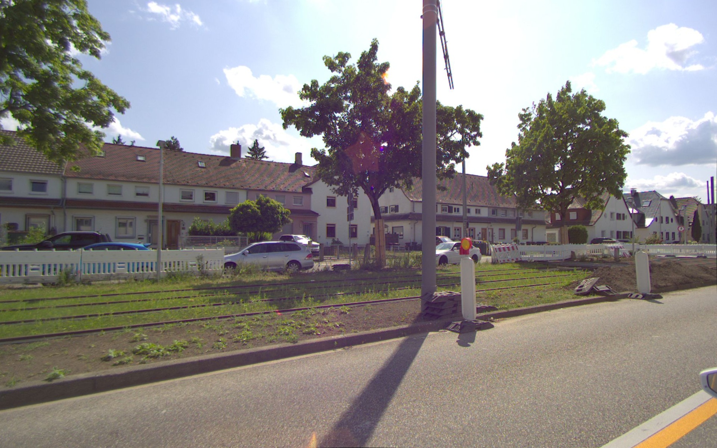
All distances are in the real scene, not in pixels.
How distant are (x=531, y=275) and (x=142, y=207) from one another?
26877 mm

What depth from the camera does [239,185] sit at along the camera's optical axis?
32.0 metres

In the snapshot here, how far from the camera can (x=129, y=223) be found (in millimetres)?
27953

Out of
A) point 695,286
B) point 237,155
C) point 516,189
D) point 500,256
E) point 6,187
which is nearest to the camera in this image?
point 695,286

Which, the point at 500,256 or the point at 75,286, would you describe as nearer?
the point at 75,286

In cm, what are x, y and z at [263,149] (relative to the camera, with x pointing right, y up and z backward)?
(-2056, 1561, -7702)

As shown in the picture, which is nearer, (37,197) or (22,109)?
(22,109)

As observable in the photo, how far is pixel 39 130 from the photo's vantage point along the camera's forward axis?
1279 centimetres

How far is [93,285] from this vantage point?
1084cm

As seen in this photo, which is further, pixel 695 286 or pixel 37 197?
pixel 37 197

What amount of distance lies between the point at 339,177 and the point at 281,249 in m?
5.53

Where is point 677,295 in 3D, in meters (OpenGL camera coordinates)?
(8.31, -1.74, -9.66)

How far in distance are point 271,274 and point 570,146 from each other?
22636 mm

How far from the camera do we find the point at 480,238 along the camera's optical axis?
3921cm

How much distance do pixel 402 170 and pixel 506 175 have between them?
14721mm

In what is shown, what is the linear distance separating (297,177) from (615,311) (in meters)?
32.3

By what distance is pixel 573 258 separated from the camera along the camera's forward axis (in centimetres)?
2484

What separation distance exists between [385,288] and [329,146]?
948 centimetres

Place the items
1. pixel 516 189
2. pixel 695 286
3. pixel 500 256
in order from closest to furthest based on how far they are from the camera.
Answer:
pixel 695 286, pixel 500 256, pixel 516 189

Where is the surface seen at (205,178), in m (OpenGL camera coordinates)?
(-13.24, 3.94, -31.28)

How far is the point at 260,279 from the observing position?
12506 mm

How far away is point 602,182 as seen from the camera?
2552cm

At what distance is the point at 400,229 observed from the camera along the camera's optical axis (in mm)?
43228
